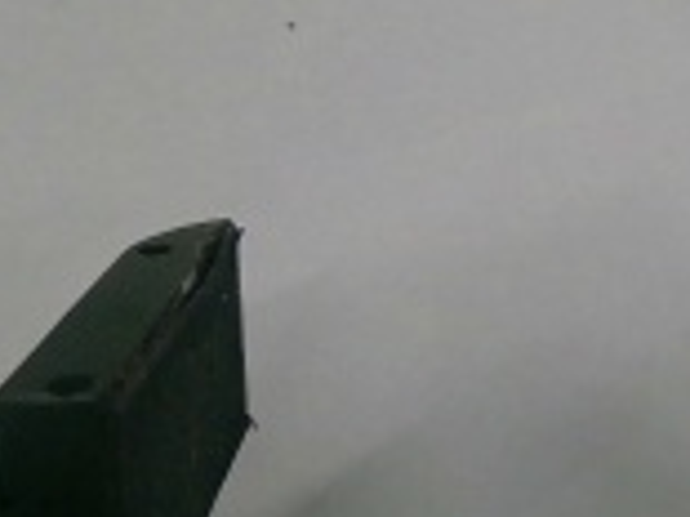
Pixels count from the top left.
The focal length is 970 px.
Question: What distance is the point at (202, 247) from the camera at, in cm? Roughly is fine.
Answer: 9 cm.

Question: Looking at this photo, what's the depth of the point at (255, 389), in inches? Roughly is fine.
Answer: 5 in.

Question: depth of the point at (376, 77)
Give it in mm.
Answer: 160 mm.

